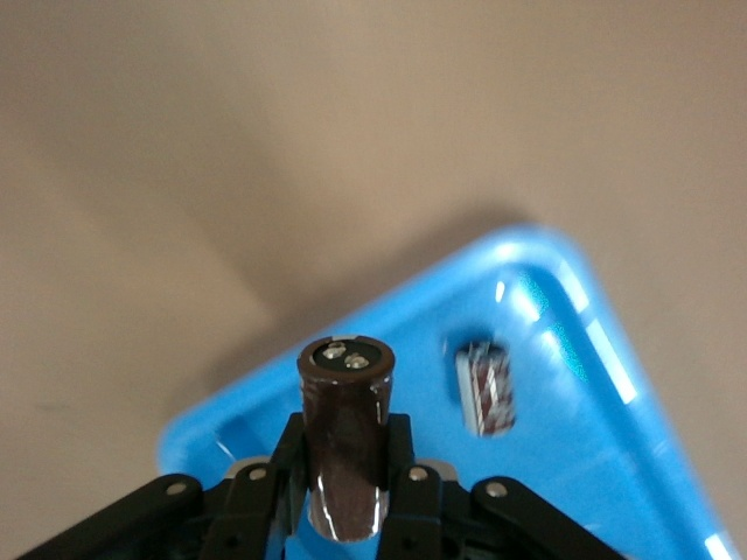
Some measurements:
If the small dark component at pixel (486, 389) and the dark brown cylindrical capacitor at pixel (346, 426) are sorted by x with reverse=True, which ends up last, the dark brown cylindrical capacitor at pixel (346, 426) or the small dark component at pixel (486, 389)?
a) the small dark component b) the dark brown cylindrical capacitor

b) the dark brown cylindrical capacitor

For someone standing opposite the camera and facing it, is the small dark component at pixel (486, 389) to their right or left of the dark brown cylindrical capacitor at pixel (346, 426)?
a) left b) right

a) left

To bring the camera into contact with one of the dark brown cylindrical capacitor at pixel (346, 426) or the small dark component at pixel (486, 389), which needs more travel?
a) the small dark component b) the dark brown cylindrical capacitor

a) the small dark component

